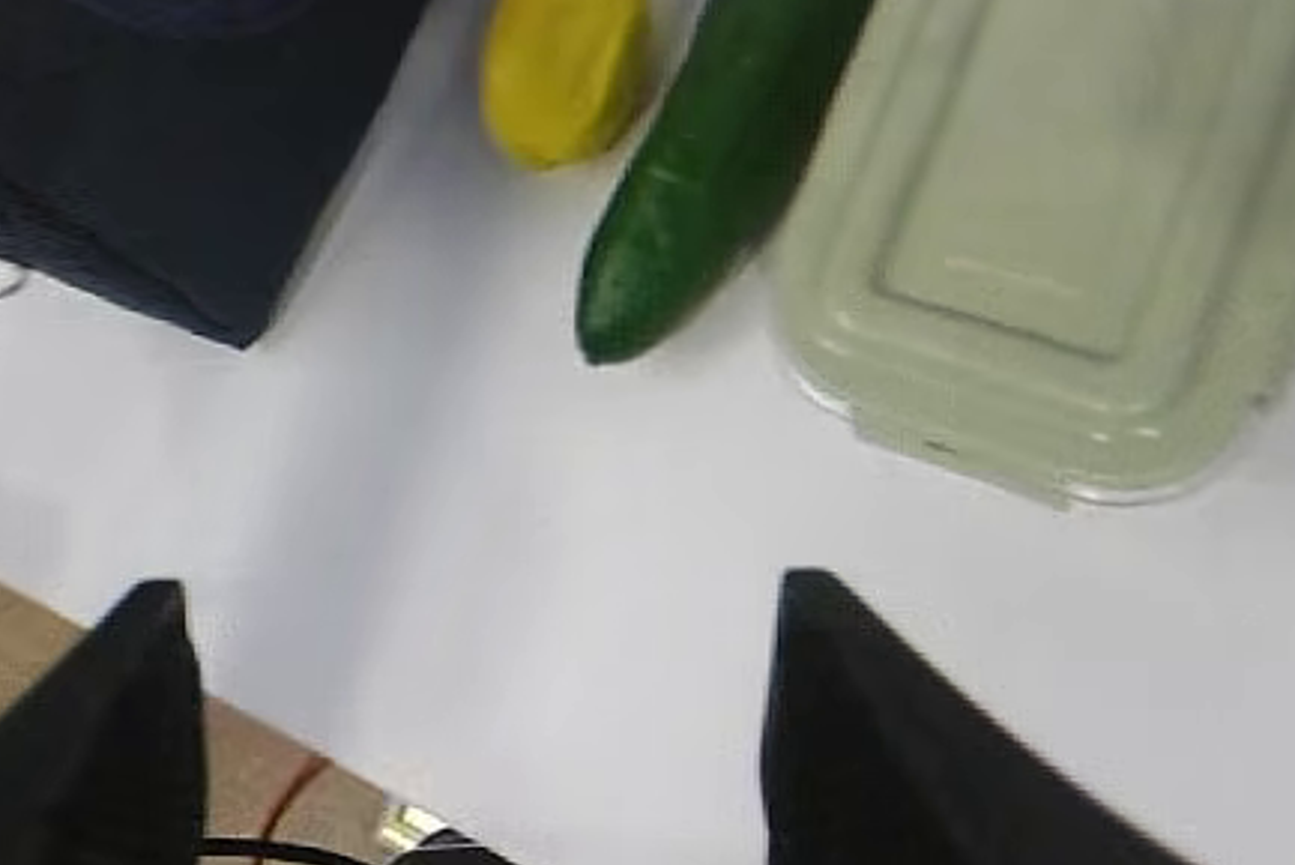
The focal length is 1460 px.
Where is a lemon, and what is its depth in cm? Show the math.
Pixel: (560, 46)
Edge pixels: (483, 50), (656, 50)
Size in the image = 656 - 483 = 173 px
Real size ~ 4.9 cm
Depth = focal length * real size / size in the image = 1460 * 4.9 / 173 = 41.4 cm
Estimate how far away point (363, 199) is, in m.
0.46
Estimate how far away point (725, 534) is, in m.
0.38
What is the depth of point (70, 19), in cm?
36.8
